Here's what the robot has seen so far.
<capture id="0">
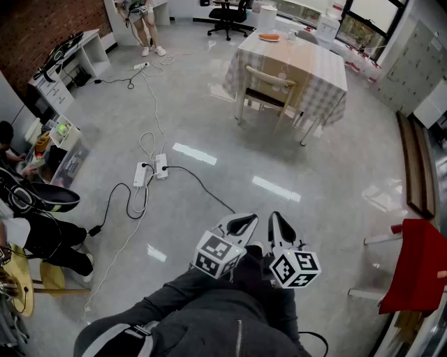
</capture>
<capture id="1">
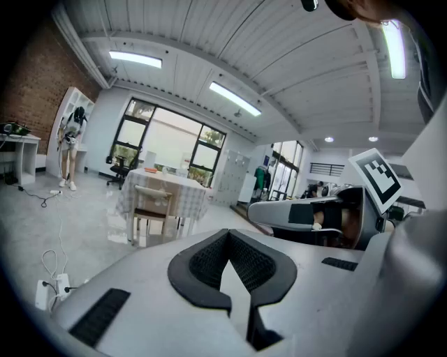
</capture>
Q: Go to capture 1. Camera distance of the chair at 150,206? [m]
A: 0.90
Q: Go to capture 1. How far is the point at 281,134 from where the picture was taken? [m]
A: 3.06
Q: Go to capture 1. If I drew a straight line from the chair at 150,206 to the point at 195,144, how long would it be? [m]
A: 2.96
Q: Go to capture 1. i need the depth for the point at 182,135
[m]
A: 3.25
